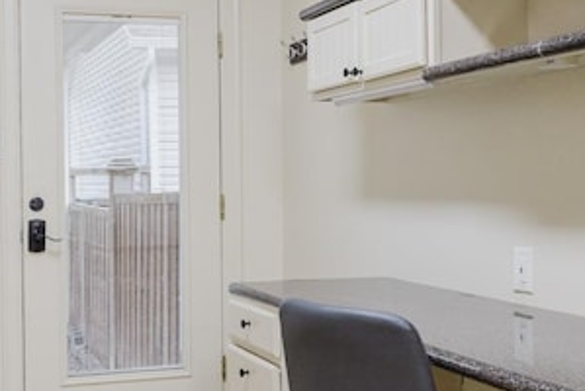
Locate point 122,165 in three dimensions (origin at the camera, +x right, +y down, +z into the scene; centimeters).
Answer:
(-75, -13, 341)

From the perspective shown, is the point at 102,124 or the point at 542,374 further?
the point at 102,124

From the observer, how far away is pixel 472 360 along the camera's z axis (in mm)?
1600

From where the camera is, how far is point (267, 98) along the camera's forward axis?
3702 millimetres

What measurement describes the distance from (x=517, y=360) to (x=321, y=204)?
71.5 inches

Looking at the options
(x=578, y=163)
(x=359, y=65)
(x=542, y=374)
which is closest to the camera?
(x=542, y=374)

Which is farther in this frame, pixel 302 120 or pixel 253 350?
pixel 302 120

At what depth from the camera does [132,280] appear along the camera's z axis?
3.44 metres

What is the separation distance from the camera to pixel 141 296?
3463mm

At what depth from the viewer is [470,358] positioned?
1.61 meters

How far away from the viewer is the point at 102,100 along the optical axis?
11.1 feet

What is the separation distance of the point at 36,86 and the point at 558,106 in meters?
2.08

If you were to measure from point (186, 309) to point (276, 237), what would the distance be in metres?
0.54

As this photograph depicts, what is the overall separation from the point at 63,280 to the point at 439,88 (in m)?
1.78

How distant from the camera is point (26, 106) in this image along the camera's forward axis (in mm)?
3233

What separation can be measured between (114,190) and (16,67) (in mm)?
672

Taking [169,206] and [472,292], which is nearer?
[472,292]

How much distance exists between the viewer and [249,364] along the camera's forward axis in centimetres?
245

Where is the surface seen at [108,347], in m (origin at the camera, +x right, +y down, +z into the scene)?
(-0.81, 0.67, 3.41)

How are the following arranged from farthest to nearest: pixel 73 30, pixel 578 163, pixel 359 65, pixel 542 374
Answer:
pixel 73 30, pixel 359 65, pixel 578 163, pixel 542 374

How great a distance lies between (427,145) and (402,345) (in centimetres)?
121

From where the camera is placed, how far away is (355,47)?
2494mm

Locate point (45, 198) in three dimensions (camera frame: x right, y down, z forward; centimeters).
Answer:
(-105, 1, 327)
